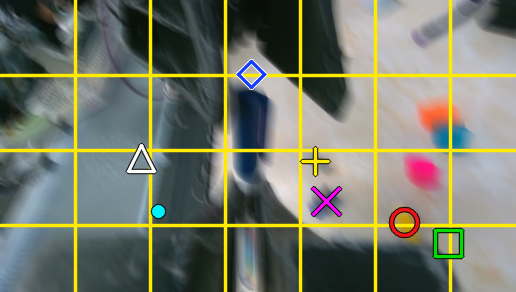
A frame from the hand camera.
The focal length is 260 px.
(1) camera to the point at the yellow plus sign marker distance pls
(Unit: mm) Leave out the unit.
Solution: 322
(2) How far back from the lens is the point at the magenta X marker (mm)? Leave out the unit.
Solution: 288
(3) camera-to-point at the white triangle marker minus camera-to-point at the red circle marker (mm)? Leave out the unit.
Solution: 259
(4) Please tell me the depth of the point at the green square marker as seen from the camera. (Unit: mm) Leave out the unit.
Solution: 230
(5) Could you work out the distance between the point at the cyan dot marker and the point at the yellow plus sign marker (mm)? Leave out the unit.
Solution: 257
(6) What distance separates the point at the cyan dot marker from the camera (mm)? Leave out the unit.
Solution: 410
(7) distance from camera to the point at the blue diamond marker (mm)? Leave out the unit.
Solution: 484
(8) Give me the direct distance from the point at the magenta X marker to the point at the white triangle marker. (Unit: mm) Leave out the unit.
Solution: 369
